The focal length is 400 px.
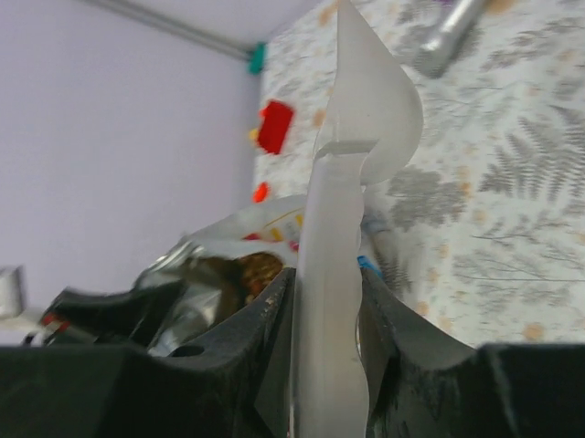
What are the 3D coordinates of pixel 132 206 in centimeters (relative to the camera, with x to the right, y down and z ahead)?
(-33.7, -2.6, 87.4)

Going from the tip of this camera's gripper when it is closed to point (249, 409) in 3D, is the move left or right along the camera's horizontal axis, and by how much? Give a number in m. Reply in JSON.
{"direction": "left", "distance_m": 0.020}

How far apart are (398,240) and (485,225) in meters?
0.130

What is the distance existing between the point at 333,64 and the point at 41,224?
623mm

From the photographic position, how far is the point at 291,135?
80.5cm

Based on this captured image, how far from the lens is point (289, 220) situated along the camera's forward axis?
1.376 ft

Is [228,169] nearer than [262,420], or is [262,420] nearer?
[262,420]

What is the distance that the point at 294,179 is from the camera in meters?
0.772

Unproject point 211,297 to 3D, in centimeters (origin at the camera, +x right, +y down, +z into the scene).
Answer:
(-9.3, 9.2, 47.0)

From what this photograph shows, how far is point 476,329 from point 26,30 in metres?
0.923

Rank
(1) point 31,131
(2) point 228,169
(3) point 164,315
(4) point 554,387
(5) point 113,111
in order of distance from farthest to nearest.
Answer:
(2) point 228,169, (5) point 113,111, (1) point 31,131, (3) point 164,315, (4) point 554,387

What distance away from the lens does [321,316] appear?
0.417 feet

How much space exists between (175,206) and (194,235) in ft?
1.789

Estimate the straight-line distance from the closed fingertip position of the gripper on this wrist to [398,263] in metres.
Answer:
0.396

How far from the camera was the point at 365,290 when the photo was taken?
11.2 cm

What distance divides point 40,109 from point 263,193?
1.472 feet

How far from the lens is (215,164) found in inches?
38.42

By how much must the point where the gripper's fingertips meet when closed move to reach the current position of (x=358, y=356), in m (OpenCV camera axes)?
(0.007, 0.023, -0.026)

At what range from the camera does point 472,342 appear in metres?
0.415

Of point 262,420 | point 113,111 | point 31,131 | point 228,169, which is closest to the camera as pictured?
point 262,420

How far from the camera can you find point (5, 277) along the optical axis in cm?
37.7

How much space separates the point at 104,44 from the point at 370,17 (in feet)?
1.844

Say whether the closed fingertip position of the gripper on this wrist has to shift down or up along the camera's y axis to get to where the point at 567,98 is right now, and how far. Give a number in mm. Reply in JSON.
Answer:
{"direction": "up", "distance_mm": 138}

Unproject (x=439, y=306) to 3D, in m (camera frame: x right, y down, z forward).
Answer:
(0.176, 0.105, 0.457)

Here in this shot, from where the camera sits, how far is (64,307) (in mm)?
395

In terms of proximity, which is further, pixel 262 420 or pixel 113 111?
pixel 113 111
